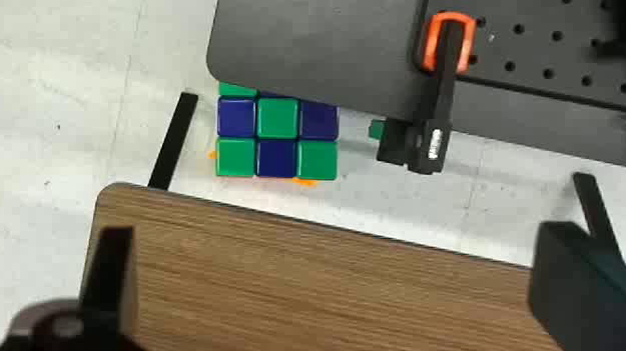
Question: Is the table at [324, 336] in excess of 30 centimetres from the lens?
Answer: Yep

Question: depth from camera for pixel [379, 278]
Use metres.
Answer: Around 0.581 metres.

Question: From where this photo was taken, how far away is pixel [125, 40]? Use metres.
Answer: Around 1.326 metres.

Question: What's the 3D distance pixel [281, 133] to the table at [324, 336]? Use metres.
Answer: They're about 0.636 metres apart.

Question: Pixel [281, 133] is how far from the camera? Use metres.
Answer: Maybe 1.187 metres.

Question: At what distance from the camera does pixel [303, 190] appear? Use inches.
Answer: The depth is 54.4 inches.

